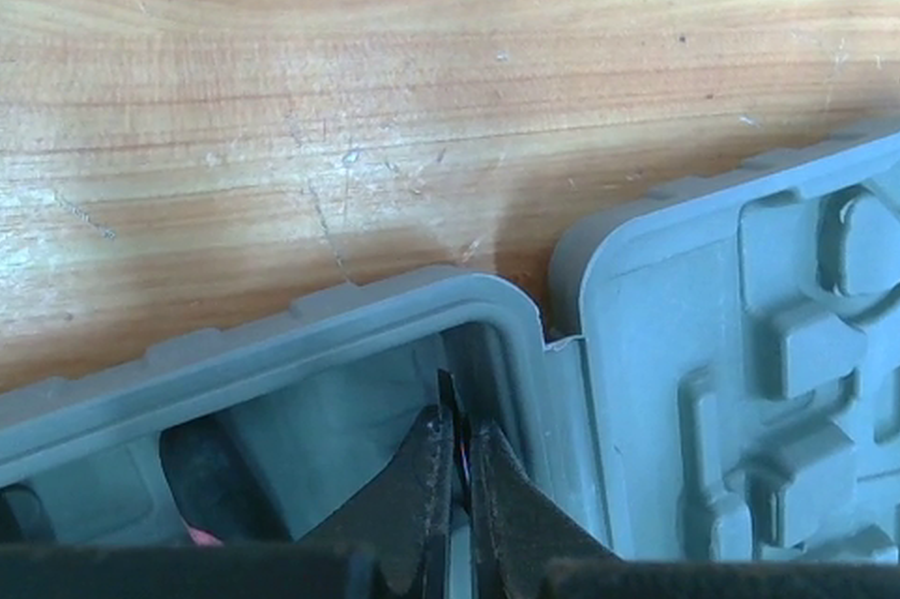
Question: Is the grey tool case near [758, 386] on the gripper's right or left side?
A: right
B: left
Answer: A

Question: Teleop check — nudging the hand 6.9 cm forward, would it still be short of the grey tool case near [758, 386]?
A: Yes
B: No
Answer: B

